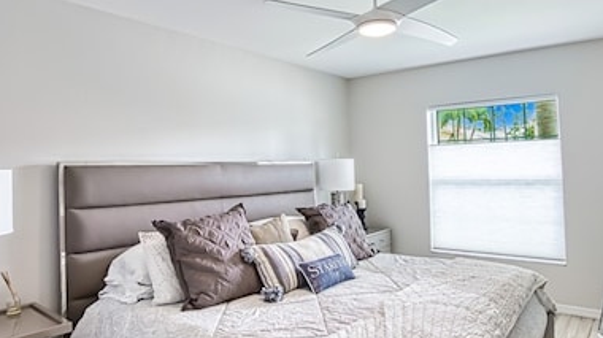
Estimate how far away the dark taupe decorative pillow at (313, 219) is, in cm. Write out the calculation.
Edge pixels: (296, 210), (325, 206)
Real size: about 23.9 cm
Apparent size = sqrt((325 - 296)^2 + (210 - 206)^2) = 29 px
Focal length: about 420 px
Distance from the camera = focal length * real size / apparent size = 420 * 23.9 / 29 = 346.1 cm
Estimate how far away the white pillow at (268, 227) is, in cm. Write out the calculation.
Edge pixels: (252, 236), (290, 227)
Real size: about 28.4 cm
Apparent size = sqrt((290 - 252)^2 + (236 - 227)^2) = 39 px
Distance from the camera = focal length * real size / apparent size = 420 * 28.4 / 39 = 305.8 cm
